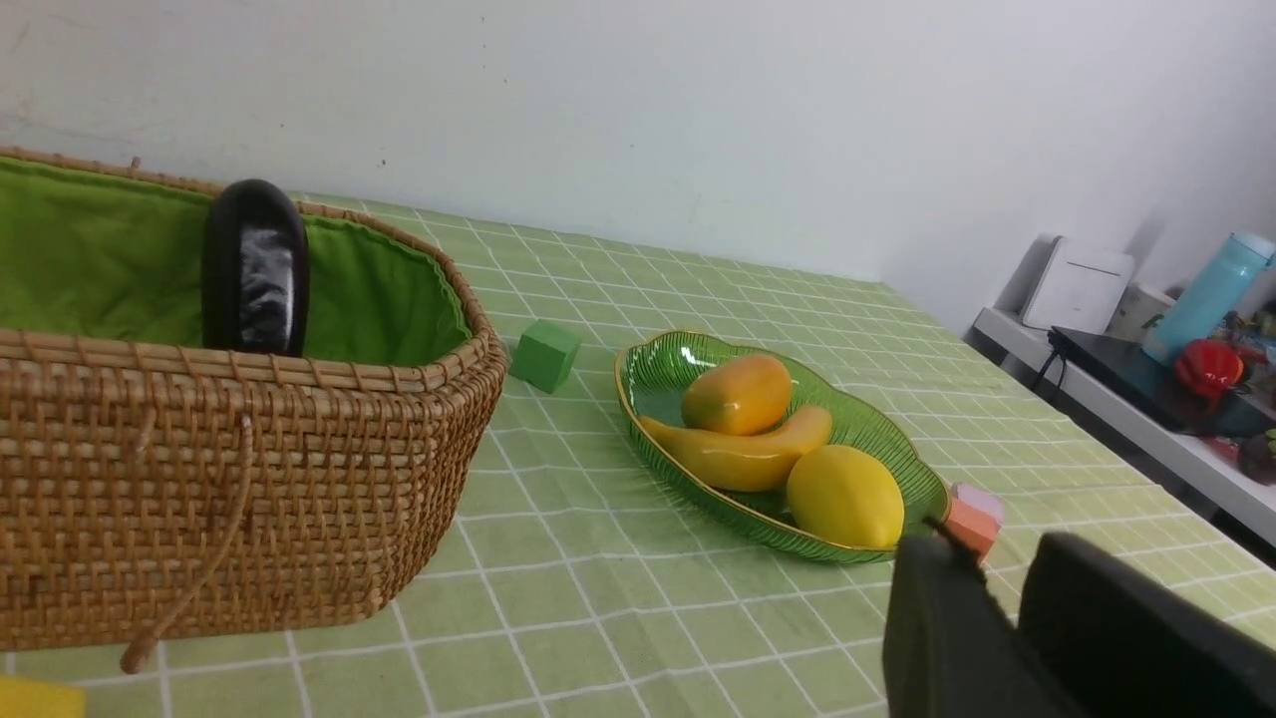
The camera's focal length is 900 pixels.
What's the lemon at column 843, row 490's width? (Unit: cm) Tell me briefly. 6.9cm
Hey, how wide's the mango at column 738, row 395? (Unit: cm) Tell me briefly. Around 7.4cm, I'd say.
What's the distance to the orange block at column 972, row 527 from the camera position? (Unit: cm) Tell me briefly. 57.5cm or so.
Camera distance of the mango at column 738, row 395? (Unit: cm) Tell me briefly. Around 58.2cm.
